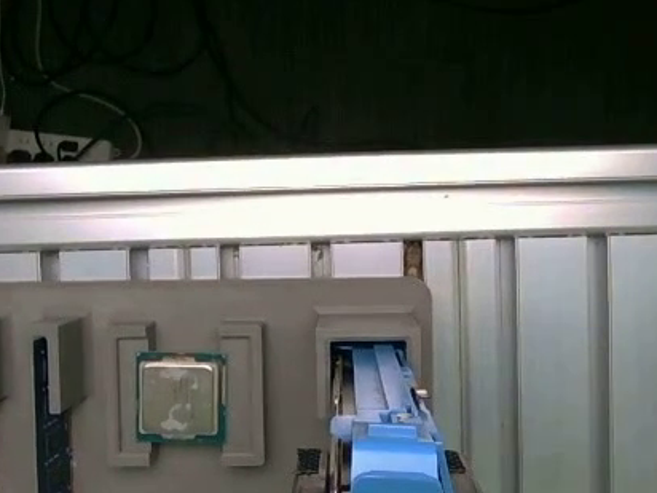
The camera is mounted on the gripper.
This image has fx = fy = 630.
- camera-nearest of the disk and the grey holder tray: the disk
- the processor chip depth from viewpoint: 10 inches
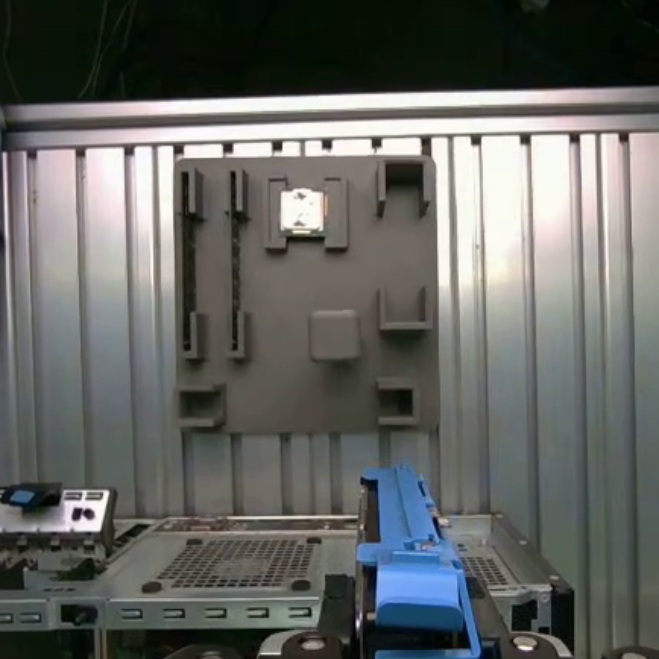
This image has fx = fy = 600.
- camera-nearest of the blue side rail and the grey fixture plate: the blue side rail
